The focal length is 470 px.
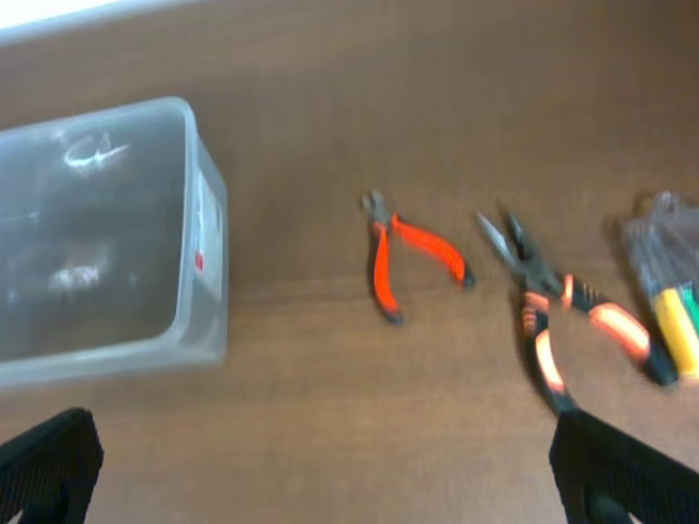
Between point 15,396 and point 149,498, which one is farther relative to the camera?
point 15,396

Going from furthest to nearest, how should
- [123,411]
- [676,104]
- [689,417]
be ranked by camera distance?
[676,104]
[123,411]
[689,417]

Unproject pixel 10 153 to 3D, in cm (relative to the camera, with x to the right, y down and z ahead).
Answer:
(-26.6, -8.5, 35.3)

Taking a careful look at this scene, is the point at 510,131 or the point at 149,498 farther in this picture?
the point at 510,131

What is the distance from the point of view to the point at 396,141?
420mm

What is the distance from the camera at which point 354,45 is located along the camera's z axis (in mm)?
470

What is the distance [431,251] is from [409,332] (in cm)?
6.7

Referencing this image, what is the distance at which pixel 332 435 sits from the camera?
33.4 cm

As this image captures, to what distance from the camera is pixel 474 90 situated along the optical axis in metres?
0.429

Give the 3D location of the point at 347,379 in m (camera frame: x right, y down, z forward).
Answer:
(-0.002, 0.086, 0.348)

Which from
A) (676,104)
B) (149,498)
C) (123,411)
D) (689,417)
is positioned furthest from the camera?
(676,104)

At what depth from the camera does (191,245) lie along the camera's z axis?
11.81 inches

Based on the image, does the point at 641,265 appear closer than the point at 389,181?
Yes

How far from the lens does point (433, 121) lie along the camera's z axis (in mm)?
423

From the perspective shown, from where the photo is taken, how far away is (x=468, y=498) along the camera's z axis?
0.309 m

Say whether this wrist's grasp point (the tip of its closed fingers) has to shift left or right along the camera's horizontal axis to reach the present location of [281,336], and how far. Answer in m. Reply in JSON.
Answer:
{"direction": "left", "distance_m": 0.048}

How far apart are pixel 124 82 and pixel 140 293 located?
0.832 ft

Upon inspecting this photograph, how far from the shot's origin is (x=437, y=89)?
17.14 inches

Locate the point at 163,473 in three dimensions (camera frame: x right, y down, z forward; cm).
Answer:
(-13.7, 15.6, 33.9)

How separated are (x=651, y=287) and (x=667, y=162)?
10.9cm

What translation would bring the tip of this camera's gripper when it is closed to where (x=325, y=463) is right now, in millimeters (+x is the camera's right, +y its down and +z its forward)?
(-12, 106, 233)

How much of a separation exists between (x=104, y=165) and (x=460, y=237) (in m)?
0.296

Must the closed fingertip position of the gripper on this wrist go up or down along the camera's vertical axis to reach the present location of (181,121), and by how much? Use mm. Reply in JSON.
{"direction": "up", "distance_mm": 140}

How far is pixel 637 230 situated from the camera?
36.1cm

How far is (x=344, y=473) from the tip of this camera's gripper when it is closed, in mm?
255

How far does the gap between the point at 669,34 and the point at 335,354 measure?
1.311 feet

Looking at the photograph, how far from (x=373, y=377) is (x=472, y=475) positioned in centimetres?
9.0
